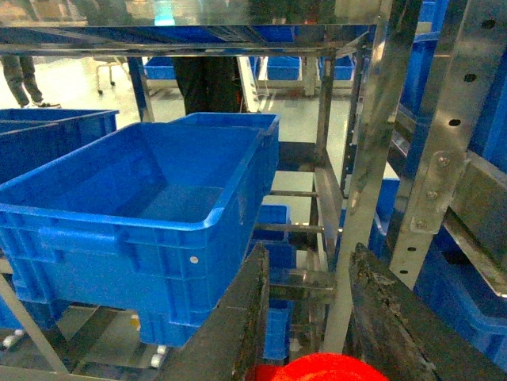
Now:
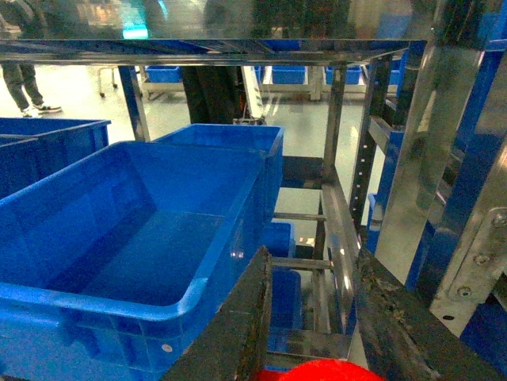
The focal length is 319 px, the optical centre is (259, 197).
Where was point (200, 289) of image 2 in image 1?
[219, 214]
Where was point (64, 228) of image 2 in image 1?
[93, 193]
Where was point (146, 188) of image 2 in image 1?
[158, 165]
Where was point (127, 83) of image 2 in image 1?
[136, 75]
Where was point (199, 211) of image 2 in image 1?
[205, 185]
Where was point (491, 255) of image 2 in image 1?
[438, 191]
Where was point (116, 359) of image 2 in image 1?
[154, 272]
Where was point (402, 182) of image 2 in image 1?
[365, 130]
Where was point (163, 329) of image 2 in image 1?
[193, 240]
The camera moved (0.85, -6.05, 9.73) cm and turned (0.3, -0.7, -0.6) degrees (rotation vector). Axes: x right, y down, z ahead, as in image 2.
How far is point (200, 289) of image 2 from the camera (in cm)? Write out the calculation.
Same point in image 1: (219, 214)
Lens distortion: small
Corrected for the turn = (219, 214) rotated by (-0.3, 0.7, 0.6) degrees = (223, 215)
Disparity in y = 215 - 289 = -74 px
Pixels from centre = 215 - 197 = 18 px
Depth = (focal length * move down - pixels from centre * move ahead) / disparity = (319 * (-6.05) - 18 * 9.73) / (-74) = (-1929.95 - 175.14) / (-74) = -2105.09 / (-74) = 28.4 cm
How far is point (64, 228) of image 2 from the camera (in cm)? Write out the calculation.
Same point in image 1: (93, 193)
Lens distortion: small
Corrected for the turn = (93, 193) rotated by (-0.3, 0.7, 0.6) degrees = (98, 193)
Disparity in y = 193 - 228 = -35 px
Pixels from centre = 193 - 197 = -4 px
Depth = (focal length * move down - pixels from centre * move ahead) / disparity = (319 * (-6.05) - (-4) * 9.73) / (-35) = (-1929.95 - (-38.92)) / (-35) = -1891.03 / (-35) = 54.0 cm
